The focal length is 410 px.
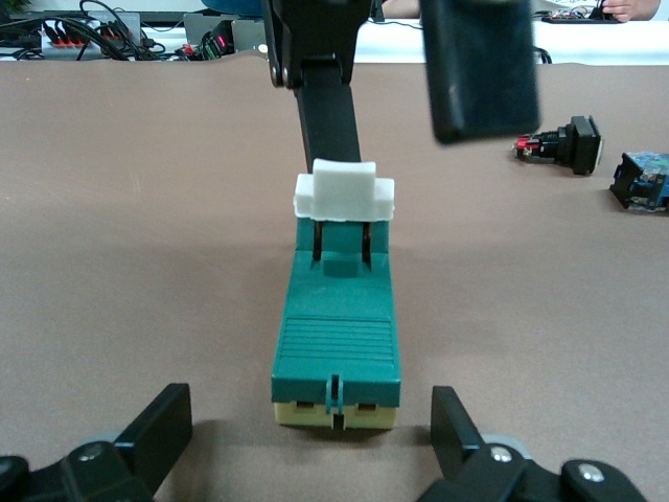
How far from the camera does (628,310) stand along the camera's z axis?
20.2 centimetres

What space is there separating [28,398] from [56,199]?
17.9 cm

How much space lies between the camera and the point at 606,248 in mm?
245

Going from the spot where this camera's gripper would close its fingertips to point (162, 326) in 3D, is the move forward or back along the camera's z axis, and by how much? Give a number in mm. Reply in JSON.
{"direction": "forward", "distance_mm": 25}

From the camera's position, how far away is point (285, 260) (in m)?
0.231

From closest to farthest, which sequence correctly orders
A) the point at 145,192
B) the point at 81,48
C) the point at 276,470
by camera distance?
1. the point at 276,470
2. the point at 145,192
3. the point at 81,48

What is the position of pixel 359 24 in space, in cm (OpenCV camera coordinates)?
(0.9, -10.0, 17.5)

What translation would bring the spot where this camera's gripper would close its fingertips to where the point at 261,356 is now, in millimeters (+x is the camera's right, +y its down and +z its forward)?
(-23, -18, 12)

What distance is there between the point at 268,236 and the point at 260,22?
0.629m

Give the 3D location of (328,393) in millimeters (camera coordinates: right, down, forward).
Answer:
(-3, 45, 131)

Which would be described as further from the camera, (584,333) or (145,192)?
(145,192)

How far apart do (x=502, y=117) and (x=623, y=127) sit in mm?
411

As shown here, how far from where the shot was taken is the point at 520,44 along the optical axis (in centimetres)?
11.2

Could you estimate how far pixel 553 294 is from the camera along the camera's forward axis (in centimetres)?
21.1

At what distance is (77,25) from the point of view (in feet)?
2.166

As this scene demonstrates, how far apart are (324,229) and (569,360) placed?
12.2 cm

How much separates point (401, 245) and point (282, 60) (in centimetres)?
12.1

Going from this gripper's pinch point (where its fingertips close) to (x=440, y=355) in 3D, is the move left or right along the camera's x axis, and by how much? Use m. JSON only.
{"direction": "right", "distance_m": 0.056}

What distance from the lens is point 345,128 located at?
0.607 ft

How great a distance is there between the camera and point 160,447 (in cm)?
12.4

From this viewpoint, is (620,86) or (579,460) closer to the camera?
(579,460)

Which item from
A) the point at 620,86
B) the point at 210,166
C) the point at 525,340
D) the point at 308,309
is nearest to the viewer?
the point at 308,309

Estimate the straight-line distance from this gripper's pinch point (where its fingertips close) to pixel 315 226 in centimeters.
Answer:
7.8

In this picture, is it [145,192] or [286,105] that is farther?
[286,105]

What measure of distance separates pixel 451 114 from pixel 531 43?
32 millimetres

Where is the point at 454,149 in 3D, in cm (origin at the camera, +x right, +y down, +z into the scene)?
(10.6, -9.7, 36.8)

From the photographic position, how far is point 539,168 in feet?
1.105
